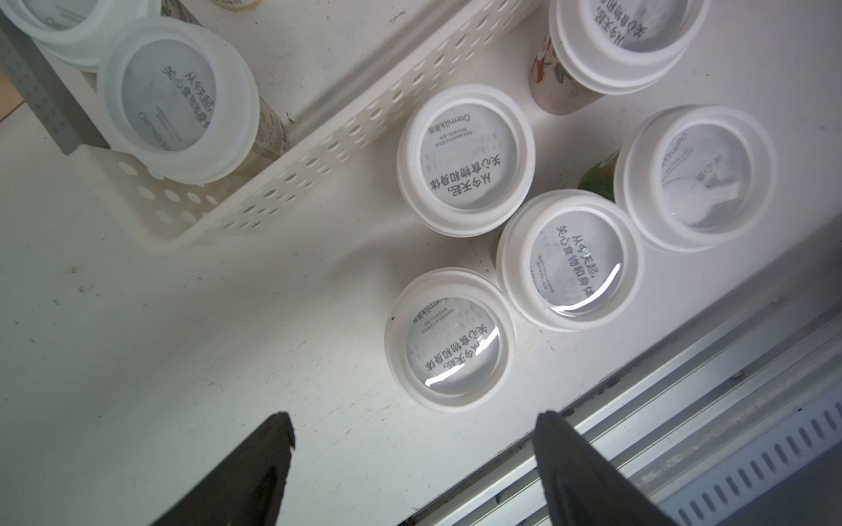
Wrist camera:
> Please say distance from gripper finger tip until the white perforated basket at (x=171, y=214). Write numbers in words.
sixteen centimetres
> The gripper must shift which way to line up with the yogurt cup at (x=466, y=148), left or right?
right
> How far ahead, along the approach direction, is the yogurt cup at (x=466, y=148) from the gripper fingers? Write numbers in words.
ten centimetres
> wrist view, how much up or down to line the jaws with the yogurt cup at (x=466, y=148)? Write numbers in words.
up by seven centimetres
